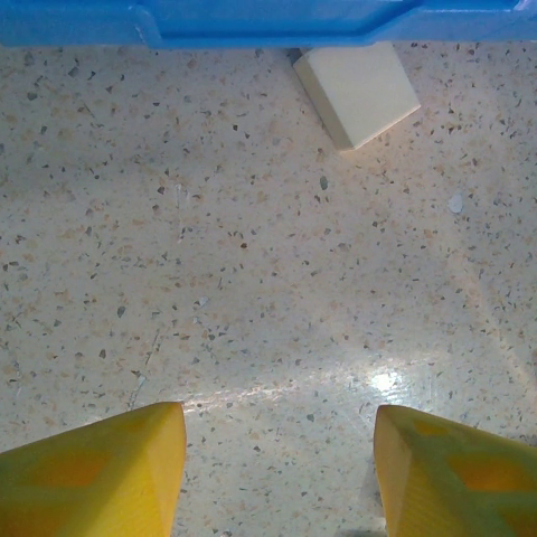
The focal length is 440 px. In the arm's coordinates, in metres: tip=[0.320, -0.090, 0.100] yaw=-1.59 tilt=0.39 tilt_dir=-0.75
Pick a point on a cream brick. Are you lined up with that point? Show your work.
Cream brick: at (357, 92)
Spot straight below the gripper: (221, 313)
Offset right in the image ≈ 0.048 m
Offset up in the image ≈ 0.084 m
Image right, in the arm's axes = (cos(yaw), sin(yaw)) = (cos(-1.59), sin(-1.59)) = (-0.019, -1.000)
Image up, in the arm's axes = (-sin(yaw), cos(yaw)) = (1.000, -0.019)
Move = offset right * image right + offset up * image up = 0.048 * (-0.019, -1.000) + 0.084 * (1.000, -0.019) = (0.083, -0.050) m
Target = tip + move = (0.320, -0.090) + (0.083, -0.050) = (0.403, -0.140) m
Length of the move = sqrt(0.083^2 + (-0.050)^2) = 0.097 m
Lined up (within 0.02 m)? 0.097 >= 0.02, so no
